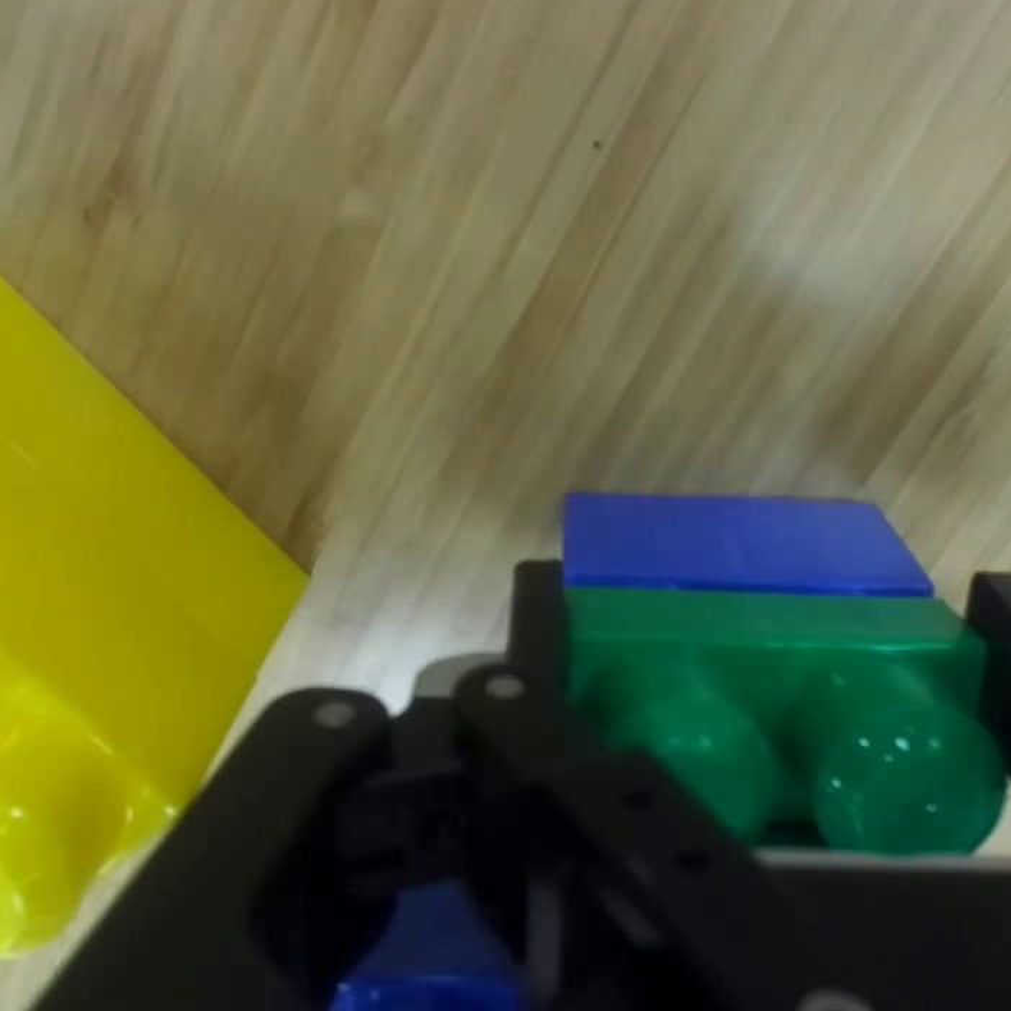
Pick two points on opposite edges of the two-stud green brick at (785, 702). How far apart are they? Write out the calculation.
Physical size ≈ 3.4 cm
Endpoints: (781, 822), (789, 594)
Apparent size = √((789 − 781)² + (822 − 594)²) = 228 px
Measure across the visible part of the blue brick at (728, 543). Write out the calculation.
Physical size ≈ 6.0 cm
Endpoints: (563, 537), (907, 551)
Apparent size = √((907 − 563)² + (551 − 537)²) = 344 px
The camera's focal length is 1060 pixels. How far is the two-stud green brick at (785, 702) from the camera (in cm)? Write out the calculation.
Distance from the camera = focal length × physical size / apparent size = 1060 × 3.4 / 228 = 15.8 cm
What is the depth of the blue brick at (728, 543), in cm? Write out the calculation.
Distance from the camera = focal length × physical size / apparent size = 1060 × 6.0 / 344 = 18.5 cm
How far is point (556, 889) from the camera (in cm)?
10.0
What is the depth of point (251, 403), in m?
0.201
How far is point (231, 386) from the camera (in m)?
0.200
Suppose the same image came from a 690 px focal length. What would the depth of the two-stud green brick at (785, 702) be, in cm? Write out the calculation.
Distance from the camera = focal length × physical size / apparent size = 690 × 3.4 / 228 = 10.3 cm
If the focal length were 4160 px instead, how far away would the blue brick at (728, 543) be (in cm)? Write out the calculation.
Distance from the camera = focal length × physical size / apparent size = 4160 × 6.0 / 344 = 72.6 cm
